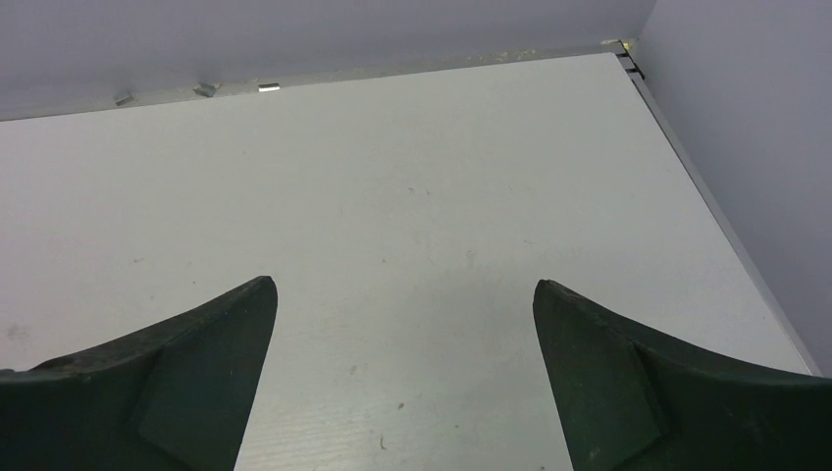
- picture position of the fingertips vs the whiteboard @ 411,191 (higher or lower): lower
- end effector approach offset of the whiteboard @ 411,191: 21.5 centimeters
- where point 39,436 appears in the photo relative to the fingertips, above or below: below
